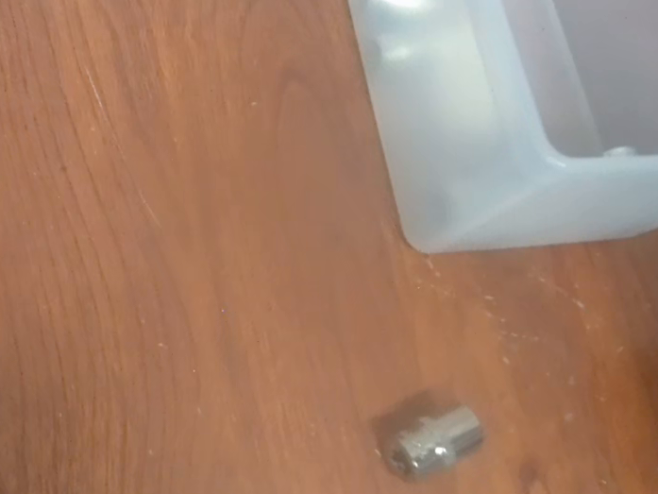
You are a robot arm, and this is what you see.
1. is the surface at column 447, row 377 behind the surface at column 247, row 467 depth-wise
yes
2. Which is further into the scene, the surface at column 37, row 460 or the surface at column 577, row 237?
the surface at column 577, row 237
3. For this image, is the surface at column 168, row 130 less than 44 centimetres away from the camera?
yes
4. Tell me the distance from the viewpoint to the surface at column 313, row 491. Answer in cm.
roughly 19.0 centimetres
5. Find the depth of the surface at column 198, row 247. Answer in cm.
roughly 20.0 centimetres
